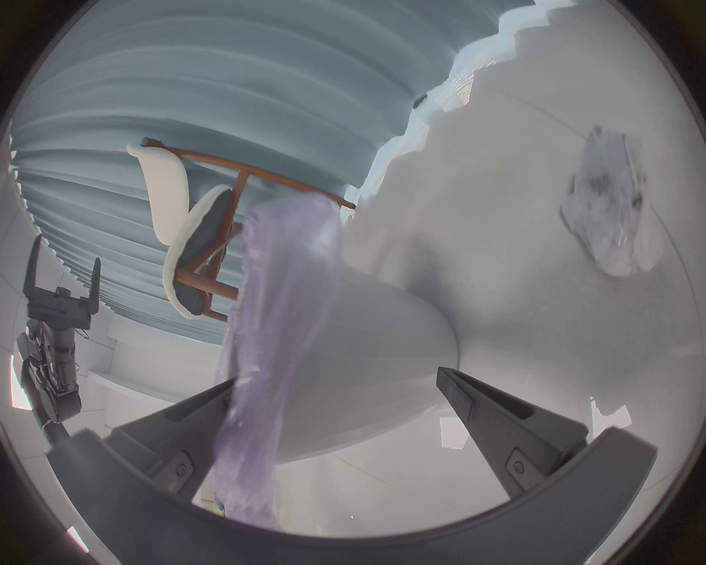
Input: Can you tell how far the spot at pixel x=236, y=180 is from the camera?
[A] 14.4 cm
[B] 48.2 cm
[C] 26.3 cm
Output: [B] 48.2 cm
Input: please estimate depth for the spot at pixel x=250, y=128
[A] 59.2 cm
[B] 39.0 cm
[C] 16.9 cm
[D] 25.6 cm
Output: [B] 39.0 cm
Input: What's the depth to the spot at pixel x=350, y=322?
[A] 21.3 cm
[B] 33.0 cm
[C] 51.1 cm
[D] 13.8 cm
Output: [D] 13.8 cm
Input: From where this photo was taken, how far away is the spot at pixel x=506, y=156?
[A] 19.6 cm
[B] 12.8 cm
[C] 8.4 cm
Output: [A] 19.6 cm
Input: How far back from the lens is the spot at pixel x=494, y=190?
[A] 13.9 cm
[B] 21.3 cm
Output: [B] 21.3 cm
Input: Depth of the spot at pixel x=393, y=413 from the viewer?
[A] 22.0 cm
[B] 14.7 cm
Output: [B] 14.7 cm
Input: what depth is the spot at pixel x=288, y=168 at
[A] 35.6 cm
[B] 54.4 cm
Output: [B] 54.4 cm
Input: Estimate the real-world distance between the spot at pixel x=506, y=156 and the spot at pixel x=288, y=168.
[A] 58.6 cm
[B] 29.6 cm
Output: [A] 58.6 cm
